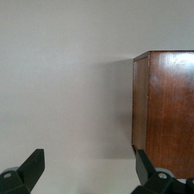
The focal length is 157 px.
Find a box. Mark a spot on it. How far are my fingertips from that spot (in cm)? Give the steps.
Where the fingertips would meet: at (90, 157), depth ≈ 16.4 cm
Box: at (187, 113), depth ≈ 39.8 cm
Forward = object depth − fingertip depth = 39.8 − 16.4 = 23.4 cm
Right of the fingertips ≈ 23.5 cm
Down from the fingertips ≈ -2.5 cm
Distance = √(forward² + right² + down²) = √(23.4² + 23.5² + (-2.5)²) = 33.3 cm
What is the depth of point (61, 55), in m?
0.59
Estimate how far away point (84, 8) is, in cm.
56.0
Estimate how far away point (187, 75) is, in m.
0.38
